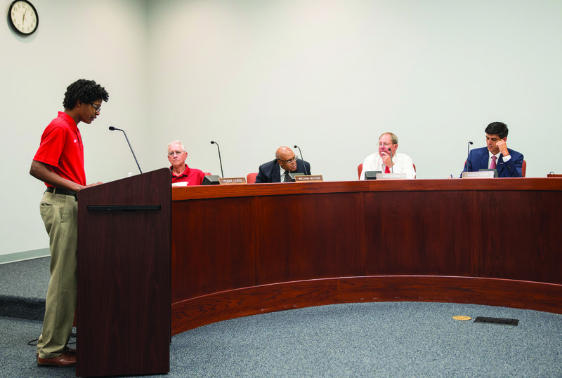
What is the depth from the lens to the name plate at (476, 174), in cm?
316.6
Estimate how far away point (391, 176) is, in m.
3.184
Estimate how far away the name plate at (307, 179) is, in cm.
307.5
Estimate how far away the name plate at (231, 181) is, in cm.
311.1
